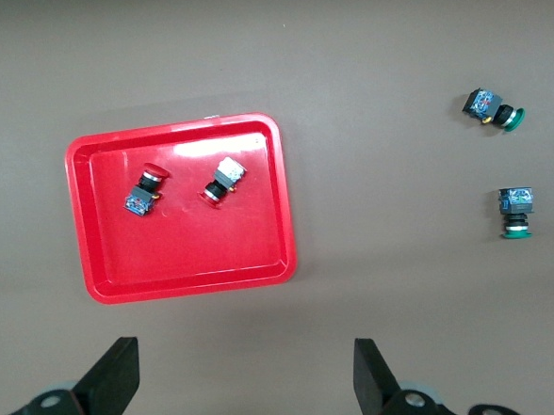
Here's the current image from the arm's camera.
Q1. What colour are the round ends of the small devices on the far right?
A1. Green

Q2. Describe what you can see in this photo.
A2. A shallow, rounded rectangular container lies on a plain grey surface with two small devices in it, and two similar devices lie outside it to the right. Each device has a boxy part joined to a dark round part with a coloured end. Two dark gripper fingers reach in from the bottom edge.

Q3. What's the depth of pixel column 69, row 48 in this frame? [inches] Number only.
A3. 22.2

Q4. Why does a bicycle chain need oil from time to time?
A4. Oil cuts down friction and helps keep the chain from wearing out and rusting.

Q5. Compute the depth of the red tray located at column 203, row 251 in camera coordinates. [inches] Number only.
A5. 22.9

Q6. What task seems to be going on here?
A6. The small devices seem to be getting sorted, perhaps by the colour of their ends.

